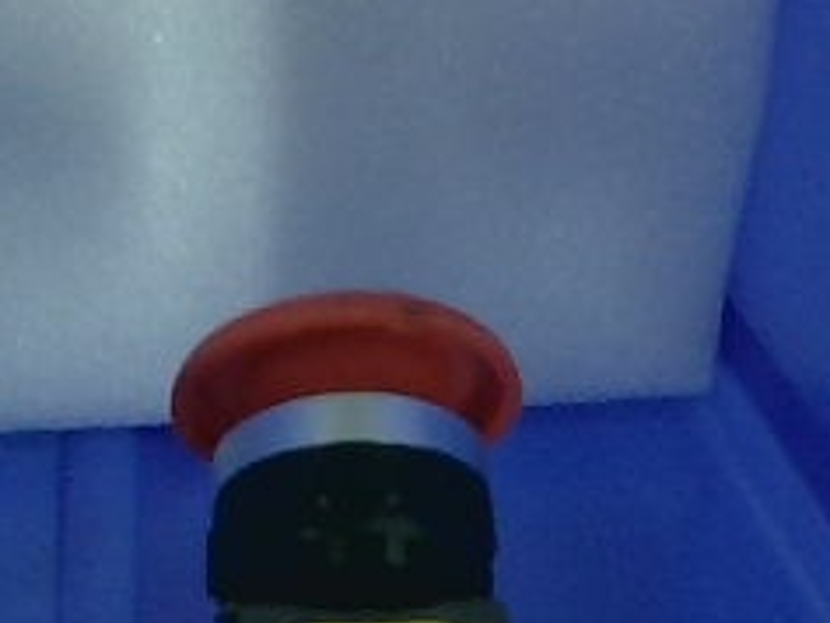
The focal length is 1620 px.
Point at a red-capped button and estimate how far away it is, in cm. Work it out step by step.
Location: (330, 341)
Opposite edges: (177, 380), (513, 359)
Apparent size = sqrt((513 - 177)^2 + (380 - 359)^2) = 337 px
Actual size ≈ 3.5 cm
Distance = focal length * actual size / apparent size = 1620 * 3.5 / 337 = 16.8 cm
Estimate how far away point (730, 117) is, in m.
0.248
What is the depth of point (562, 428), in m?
0.263
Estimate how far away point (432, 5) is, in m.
0.238
